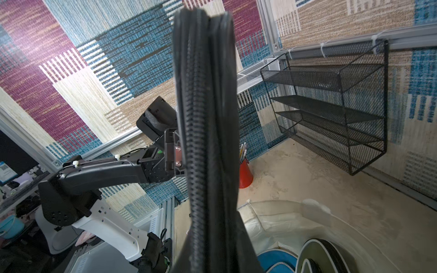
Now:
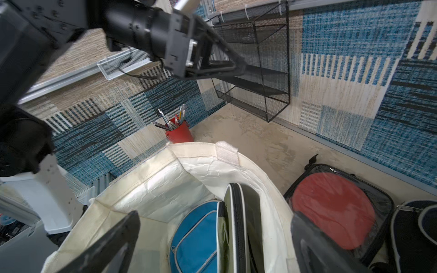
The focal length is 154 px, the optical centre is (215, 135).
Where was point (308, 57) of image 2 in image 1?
[421, 100]
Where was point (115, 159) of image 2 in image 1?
[180, 185]
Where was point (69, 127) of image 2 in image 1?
hidden
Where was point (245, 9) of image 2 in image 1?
[321, 48]
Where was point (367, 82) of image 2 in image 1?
out of view
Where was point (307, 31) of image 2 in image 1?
[420, 69]
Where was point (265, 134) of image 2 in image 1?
[346, 186]
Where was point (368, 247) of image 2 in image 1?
out of view
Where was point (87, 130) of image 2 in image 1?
hidden
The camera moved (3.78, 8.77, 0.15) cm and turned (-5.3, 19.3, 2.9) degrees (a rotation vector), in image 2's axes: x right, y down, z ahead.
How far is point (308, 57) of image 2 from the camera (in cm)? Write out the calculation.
Match in image 1: (421, 100)
Lens distortion: small, but non-square pixels can throw off triangulation
Depth by eye ≈ 46.1 cm
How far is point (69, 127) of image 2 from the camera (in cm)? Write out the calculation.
Match in image 1: hidden, so can't triangulate
Depth by eye ≈ 59.1 cm
